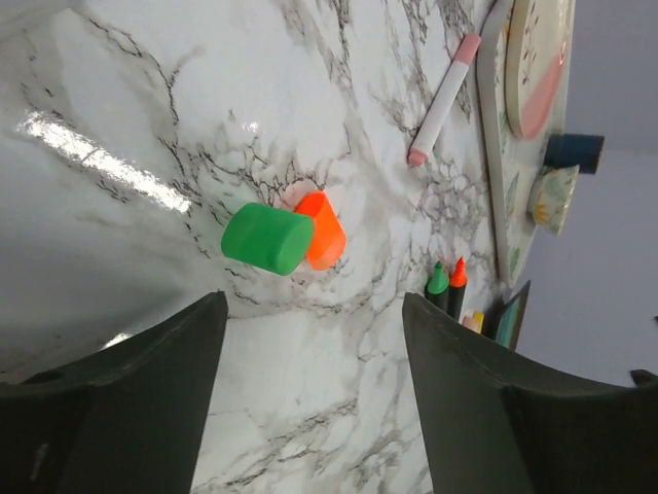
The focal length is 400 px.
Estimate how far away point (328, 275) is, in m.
0.23
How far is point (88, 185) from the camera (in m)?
0.12
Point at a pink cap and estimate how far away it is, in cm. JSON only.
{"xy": [465, 56], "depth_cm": 30.0}
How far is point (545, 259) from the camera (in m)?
0.85
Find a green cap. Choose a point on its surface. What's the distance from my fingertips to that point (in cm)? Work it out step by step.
Where the fingertips would meet: at (314, 302), depth ~ 14.9 cm
Green cap: at (265, 237), depth ~ 15.1 cm
Ahead = object depth - fingertip depth = 15.1 - 14.9 = 0.2 cm
Right of the fingertips ~ -1.8 cm
Down from the fingertips ~ -2.4 cm
Distance = sqrt(ahead**2 + right**2 + down**2) = sqrt(0.2**2 + (-1.8)**2 + (-2.4)**2) = 3.0 cm
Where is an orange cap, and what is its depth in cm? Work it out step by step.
Pixel: (327, 244)
Opposite edges: (312, 192), (331, 266)
Size in pixels = sqrt((331 - 312)**2 + (266 - 192)**2) = 76 px
Physical size ~ 3.8 cm
Depth = focal length * physical size / size in pixels = 400 * 3.8 / 76 = 20.0 cm
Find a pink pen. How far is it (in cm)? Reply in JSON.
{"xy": [428, 134], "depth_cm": 27.6}
